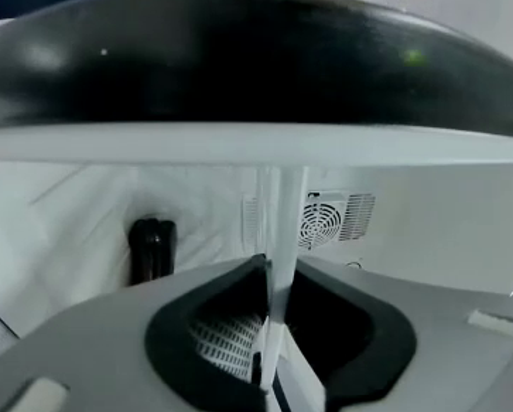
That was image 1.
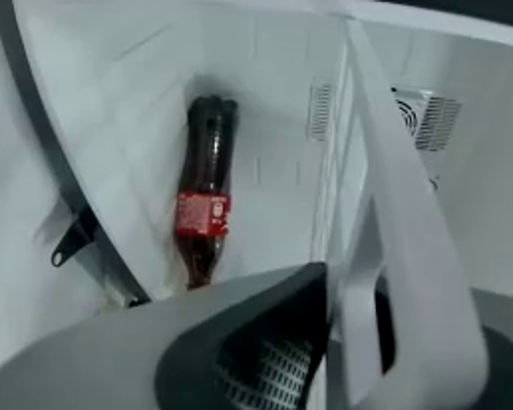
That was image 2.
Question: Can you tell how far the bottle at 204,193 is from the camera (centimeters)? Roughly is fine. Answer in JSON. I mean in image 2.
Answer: {"answer_cm": 34}

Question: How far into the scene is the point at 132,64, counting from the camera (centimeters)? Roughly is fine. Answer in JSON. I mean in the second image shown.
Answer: {"answer_cm": 23}

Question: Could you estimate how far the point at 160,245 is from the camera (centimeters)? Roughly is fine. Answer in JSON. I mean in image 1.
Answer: {"answer_cm": 26}

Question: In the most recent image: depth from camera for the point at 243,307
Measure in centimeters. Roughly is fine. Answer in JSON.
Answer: {"answer_cm": 9}

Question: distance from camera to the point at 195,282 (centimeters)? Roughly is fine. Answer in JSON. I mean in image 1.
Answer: {"answer_cm": 9}

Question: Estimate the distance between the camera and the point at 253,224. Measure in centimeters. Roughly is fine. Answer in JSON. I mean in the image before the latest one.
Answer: {"answer_cm": 31}

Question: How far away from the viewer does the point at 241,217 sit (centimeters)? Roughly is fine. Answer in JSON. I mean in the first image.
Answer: {"answer_cm": 30}

